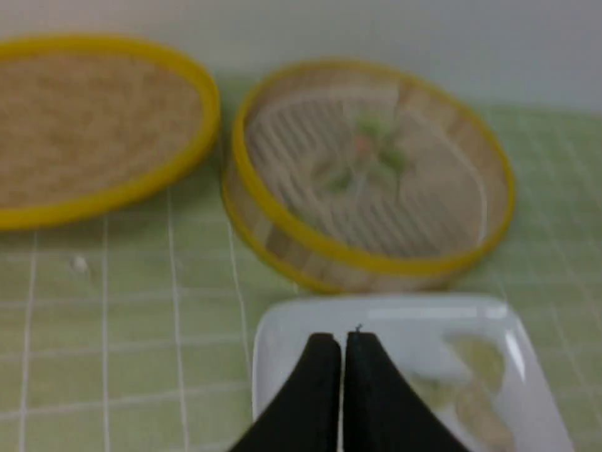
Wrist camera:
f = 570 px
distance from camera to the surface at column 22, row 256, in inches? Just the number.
16.4

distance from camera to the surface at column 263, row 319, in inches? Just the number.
15.9

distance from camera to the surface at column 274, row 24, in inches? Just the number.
22.7

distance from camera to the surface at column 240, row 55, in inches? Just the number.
23.8

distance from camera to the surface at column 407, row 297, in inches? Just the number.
17.6

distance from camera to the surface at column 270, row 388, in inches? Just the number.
15.5

